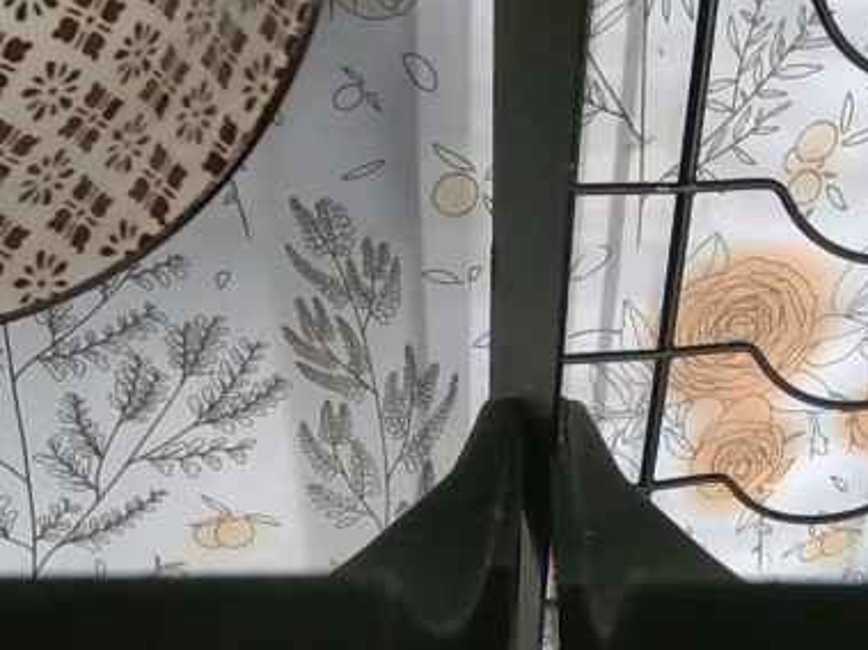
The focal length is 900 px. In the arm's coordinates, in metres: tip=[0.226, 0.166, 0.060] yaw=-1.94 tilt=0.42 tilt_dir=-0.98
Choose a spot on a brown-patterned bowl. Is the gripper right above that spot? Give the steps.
Brown-patterned bowl: at (24, 17)
Where the gripper would land: (488, 278)
Gap right in the image ≈ -0.070 m
Gap up in the image ≈ 0.062 m
Image right, in the arm's axes = (cos(yaw), sin(yaw)) = (cos(-1.94), sin(-1.94)) = (-0.361, -0.933)
Image up, in the arm's axes = (-sin(yaw), cos(yaw)) = (0.933, -0.361)
Move = gap right × image right + gap up × image up = -0.070 × (-0.361, -0.933) + 0.062 × (0.933, -0.361) = (0.083, 0.043) m
Target = tip + move = (0.226, 0.166) + (0.083, 0.043) = (0.309, 0.209) m
Distance to move = √(0.083² + 0.043²) = 0.093 m
Lined up (within 0.02 m)? 0.093 ≥ 0.02, so no
